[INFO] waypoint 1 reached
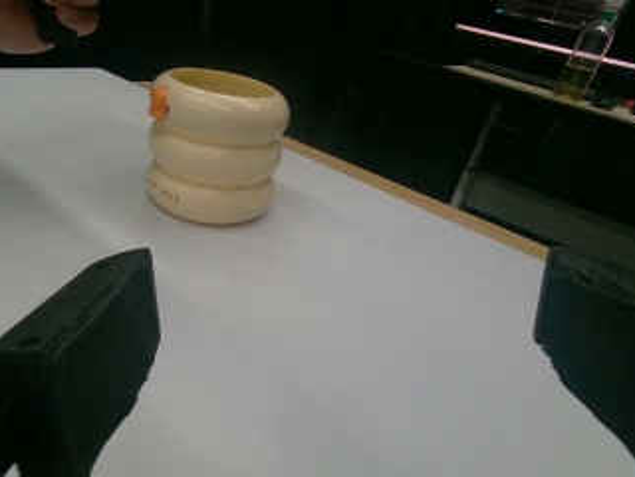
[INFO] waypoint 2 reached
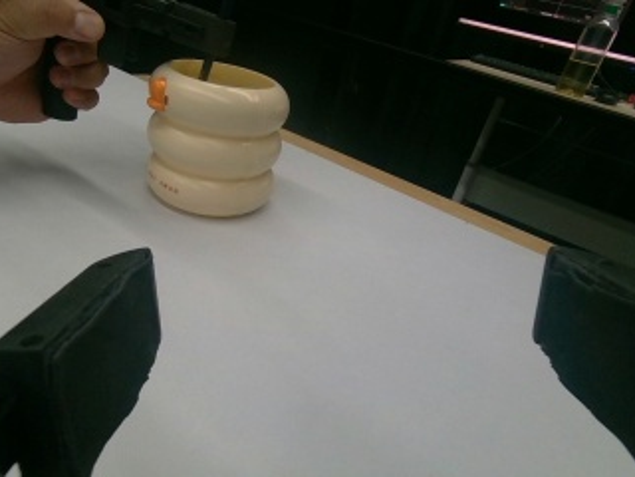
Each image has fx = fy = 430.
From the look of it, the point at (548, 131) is 152.7 cm from the camera.
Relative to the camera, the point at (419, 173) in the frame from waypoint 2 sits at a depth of 176.4 cm.
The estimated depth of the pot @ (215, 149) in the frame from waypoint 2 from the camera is 29.9 cm.
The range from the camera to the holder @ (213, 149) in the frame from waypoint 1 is 29.8 cm.
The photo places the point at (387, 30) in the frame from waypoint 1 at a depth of 153.5 cm.
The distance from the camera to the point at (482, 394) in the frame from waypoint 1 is 24.2 cm.
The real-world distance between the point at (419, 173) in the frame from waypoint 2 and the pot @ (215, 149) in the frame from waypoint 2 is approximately 155.6 cm.
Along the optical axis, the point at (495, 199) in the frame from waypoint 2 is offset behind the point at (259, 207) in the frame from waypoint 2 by 133.5 cm.
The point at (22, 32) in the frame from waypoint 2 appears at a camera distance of 25.2 cm.
